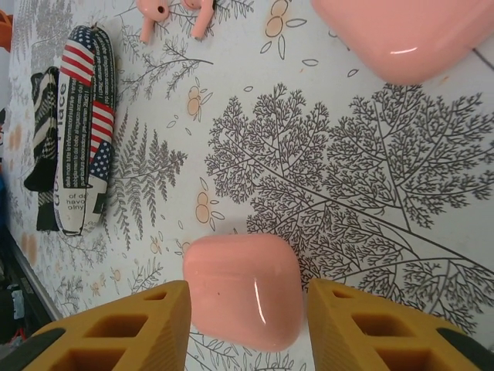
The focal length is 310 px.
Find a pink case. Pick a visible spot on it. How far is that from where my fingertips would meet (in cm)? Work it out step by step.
Where the fingertips would meet: pixel (249, 295), depth ~ 9.4 cm
Pink case: pixel (241, 297), depth ~ 11.2 cm
Forward = object depth - fingertip depth = 11.2 - 9.4 = 1.8 cm
Right of the fingertips ~ -0.3 cm
Down from the fingertips ~ 0.8 cm
Total distance = sqrt(forward**2 + right**2 + down**2) = sqrt(1.8**2 + (-0.3)**2 + 0.8**2) = 2.0 cm
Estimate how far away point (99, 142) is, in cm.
22.1
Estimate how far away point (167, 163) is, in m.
0.186
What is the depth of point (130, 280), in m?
0.212
